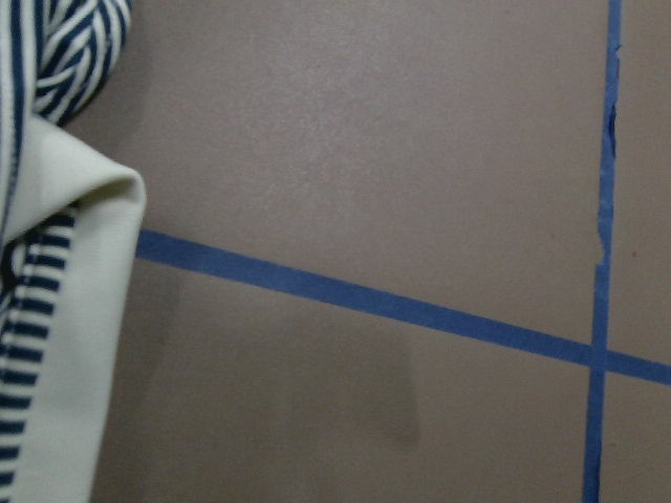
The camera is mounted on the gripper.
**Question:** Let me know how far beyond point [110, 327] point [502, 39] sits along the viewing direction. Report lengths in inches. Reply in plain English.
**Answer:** Something like 3.9 inches.

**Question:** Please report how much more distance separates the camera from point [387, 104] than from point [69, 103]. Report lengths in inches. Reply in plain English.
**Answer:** Around 2.1 inches, I think.

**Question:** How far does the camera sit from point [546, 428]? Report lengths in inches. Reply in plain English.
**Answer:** About 8.5 inches.

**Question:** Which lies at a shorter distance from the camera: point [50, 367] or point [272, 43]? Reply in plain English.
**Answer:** Point [50, 367], I think.

